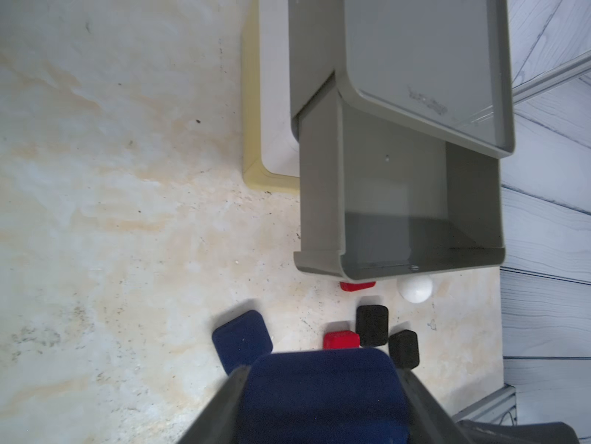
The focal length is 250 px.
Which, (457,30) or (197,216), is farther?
(197,216)

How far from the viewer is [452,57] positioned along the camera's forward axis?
18.8cm

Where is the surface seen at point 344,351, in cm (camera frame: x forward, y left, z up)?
(8.8, -1.8, -4.5)

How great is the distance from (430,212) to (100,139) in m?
0.333

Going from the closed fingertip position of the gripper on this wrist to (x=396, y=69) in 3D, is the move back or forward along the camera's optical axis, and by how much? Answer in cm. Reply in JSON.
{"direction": "forward", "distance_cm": 6.3}

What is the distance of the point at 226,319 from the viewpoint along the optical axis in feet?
0.978

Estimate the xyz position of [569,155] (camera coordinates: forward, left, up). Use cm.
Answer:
(53.6, -64.1, 14.6)

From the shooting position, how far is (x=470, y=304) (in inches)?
20.67

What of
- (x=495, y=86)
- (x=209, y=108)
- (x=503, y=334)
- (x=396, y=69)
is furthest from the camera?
(x=503, y=334)

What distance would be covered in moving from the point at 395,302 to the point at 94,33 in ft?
1.666

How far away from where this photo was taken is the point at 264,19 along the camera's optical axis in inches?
10.18

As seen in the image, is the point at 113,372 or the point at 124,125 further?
the point at 124,125

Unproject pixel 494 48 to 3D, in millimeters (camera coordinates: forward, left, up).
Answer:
(223, -185, 150)

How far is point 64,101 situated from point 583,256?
3.011ft

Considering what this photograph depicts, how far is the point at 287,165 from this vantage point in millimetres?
237

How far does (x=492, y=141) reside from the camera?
206 mm

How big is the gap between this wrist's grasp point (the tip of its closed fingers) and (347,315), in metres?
0.305

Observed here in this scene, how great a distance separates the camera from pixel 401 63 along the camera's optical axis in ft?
0.520

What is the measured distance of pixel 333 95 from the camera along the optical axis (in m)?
0.145

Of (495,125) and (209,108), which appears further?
(209,108)

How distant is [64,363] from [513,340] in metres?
0.886

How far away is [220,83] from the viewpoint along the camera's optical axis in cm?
32.1

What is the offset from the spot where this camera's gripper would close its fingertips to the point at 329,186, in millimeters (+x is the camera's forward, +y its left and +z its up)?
(56, -13, 75)

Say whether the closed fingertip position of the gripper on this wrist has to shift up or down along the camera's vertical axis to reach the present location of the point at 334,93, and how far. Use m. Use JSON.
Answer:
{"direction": "up", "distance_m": 0.124}

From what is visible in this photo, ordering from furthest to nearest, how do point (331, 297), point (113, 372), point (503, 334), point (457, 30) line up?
point (503, 334)
point (331, 297)
point (113, 372)
point (457, 30)

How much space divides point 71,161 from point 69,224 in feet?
0.178

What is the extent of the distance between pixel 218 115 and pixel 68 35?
13.8cm
